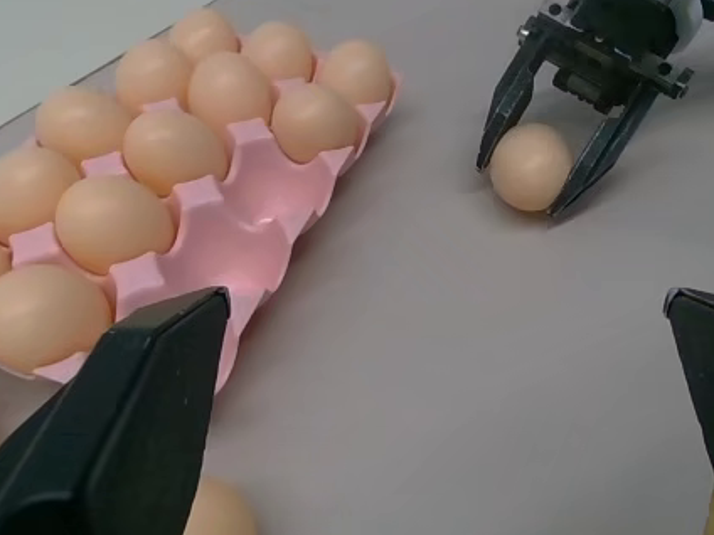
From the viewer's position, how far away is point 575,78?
1.064 feet

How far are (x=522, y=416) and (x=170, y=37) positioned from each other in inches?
10.45

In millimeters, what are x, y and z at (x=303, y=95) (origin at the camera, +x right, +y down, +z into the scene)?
(-23, -77, 299)

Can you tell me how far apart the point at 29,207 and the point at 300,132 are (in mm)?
112

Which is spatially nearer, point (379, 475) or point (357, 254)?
point (379, 475)

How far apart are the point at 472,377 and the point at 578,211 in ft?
0.373

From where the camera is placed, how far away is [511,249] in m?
0.295

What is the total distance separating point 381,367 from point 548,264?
0.301 ft

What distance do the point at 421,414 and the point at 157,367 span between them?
0.173 m

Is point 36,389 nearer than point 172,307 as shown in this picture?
No

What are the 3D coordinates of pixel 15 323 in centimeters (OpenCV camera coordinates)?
(-10.9, 1.8, 21.5)

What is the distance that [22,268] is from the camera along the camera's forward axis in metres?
0.228

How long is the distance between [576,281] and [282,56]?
18.4 centimetres

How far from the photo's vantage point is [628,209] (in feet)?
1.028

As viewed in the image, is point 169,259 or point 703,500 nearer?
point 703,500

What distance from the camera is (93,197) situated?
0.812 feet

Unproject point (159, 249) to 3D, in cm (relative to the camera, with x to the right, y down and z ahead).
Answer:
(-7.5, -0.7, 25.5)

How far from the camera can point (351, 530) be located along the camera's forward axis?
8.15 inches

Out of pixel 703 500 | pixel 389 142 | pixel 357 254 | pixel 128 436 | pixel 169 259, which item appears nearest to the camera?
pixel 128 436

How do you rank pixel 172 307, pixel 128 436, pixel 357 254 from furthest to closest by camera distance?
pixel 357 254 > pixel 172 307 > pixel 128 436

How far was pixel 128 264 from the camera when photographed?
0.242 meters

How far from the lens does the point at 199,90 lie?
308 millimetres

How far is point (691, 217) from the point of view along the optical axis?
309mm
